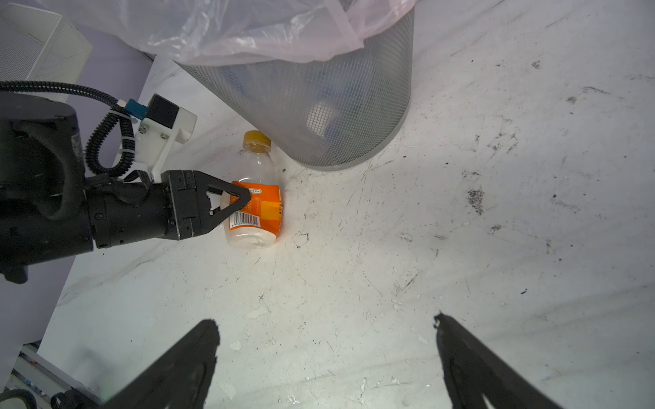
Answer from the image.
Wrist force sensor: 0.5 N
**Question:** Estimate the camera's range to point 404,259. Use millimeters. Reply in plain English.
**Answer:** It's roughly 261 millimetres from the lens.

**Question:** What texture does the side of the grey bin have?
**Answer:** The side of the bin is a fine mesh with many small holes.

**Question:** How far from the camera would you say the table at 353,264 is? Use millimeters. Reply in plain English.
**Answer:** It's about 280 millimetres away.

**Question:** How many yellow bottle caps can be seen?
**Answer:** There is one yellow bottle cap.

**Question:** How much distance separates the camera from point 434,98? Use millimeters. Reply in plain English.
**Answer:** Around 306 millimetres.

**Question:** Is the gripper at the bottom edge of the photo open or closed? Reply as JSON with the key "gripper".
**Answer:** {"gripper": "open"}

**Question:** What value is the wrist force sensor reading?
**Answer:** The wrist force sensor reads 0.5 N.

